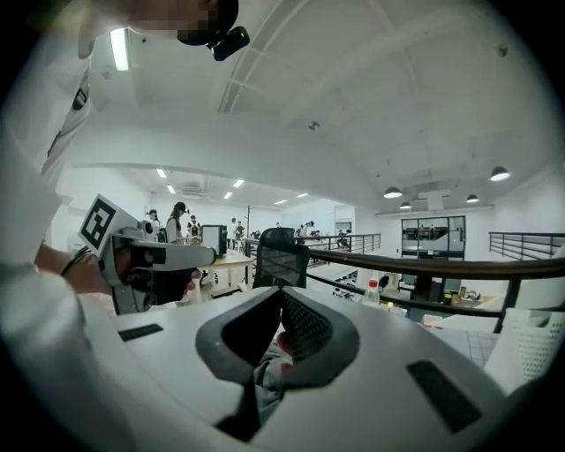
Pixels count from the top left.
1. Give the depth of the point at (357, 113) relative to the camera.
[1] 22 cm
[2] 46 cm
[3] 96 cm
[4] 203 cm
4
2. Please estimate how far the point at (266, 129) lies from the point at (357, 113).
[1] 132 cm
[2] 193 cm
2
3. What is the true 3D distance from the point at (244, 261) to the point at (177, 146)?
[1] 386 cm
[2] 213 cm
2
4. please estimate depth for the point at (177, 146)
[1] 77 cm
[2] 165 cm
[3] 356 cm
2
5. Relative to the camera, is the point at (349, 151) farther off than the point at (244, 261)?
[1] No
[2] Yes
2
6. Which is further off, the point at (204, 161) or the point at (369, 131)?
[1] the point at (204, 161)
[2] the point at (369, 131)
2
